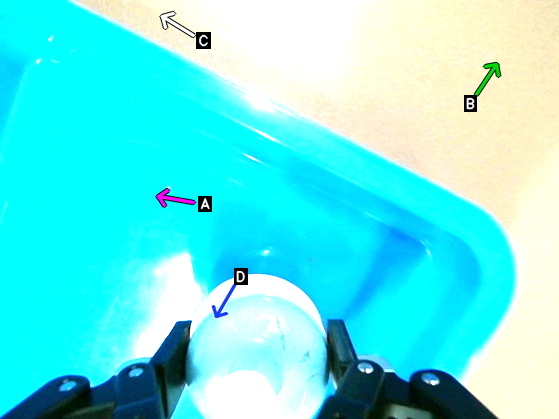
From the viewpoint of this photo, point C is 0.156 m away.
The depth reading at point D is 0.133 m.
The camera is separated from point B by 0.154 m.
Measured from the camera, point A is 0.167 m away.
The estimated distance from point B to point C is 0.157 m.
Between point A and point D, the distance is 0.069 m.
